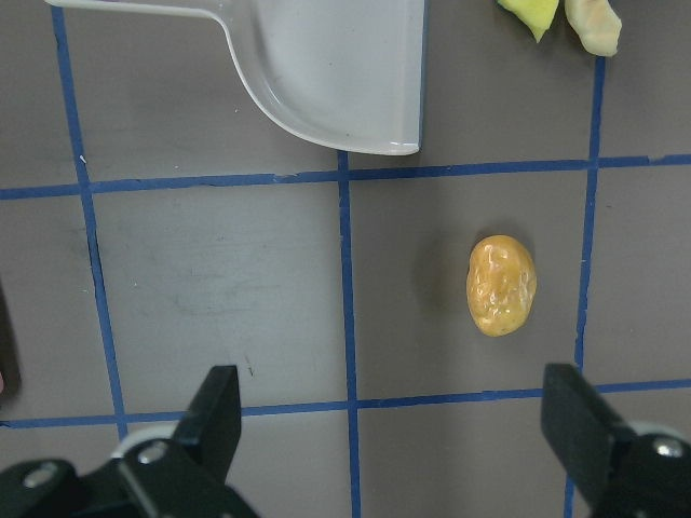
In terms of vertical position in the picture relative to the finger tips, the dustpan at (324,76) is further up.
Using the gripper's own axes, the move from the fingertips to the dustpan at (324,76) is 4.6 cm to the left, 13.6 cm up and 32.6 cm forward.
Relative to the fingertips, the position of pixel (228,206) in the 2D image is higher.
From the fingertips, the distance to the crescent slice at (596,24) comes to 41.4 cm.
